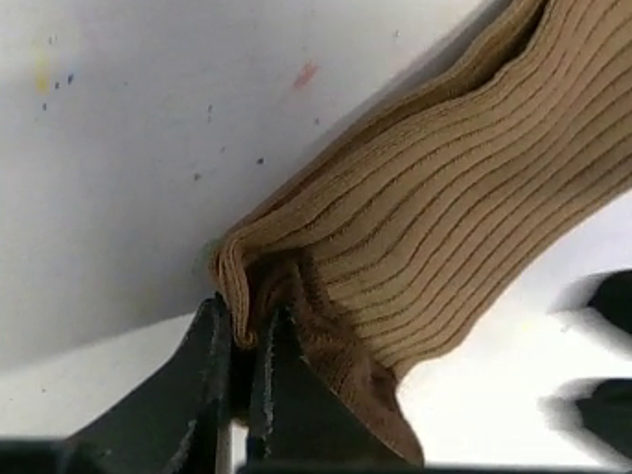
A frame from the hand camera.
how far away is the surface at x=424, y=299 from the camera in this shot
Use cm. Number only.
17.4
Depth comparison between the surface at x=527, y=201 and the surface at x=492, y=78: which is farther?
surface at x=527, y=201
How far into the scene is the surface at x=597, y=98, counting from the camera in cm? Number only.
16.6
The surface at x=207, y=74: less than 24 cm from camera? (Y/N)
Y.
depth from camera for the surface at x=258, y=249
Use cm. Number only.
14.8
